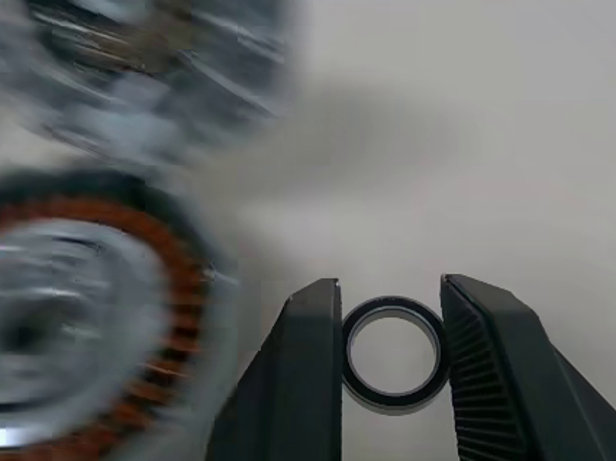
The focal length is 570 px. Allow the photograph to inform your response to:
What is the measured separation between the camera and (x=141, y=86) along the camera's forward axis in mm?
144

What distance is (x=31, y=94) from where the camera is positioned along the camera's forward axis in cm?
15.1

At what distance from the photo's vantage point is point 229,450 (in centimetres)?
6.3

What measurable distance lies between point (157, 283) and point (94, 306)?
0.015 metres

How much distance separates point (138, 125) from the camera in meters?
0.148

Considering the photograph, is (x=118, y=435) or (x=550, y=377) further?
(x=118, y=435)

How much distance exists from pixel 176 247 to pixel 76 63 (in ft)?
0.173

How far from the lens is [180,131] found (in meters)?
0.146

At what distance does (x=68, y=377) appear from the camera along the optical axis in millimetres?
125

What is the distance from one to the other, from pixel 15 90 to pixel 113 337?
0.071 metres

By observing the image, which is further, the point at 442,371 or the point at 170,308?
the point at 170,308

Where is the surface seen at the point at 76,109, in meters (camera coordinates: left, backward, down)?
(0.060, -0.151, -0.032)

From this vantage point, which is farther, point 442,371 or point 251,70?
point 251,70

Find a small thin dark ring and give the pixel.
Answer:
(392, 354)

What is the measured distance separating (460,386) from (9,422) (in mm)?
93

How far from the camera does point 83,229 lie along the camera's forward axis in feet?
0.492

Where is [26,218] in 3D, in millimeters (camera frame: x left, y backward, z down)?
(75, -154, -3)

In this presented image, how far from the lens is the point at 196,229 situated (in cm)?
14.7
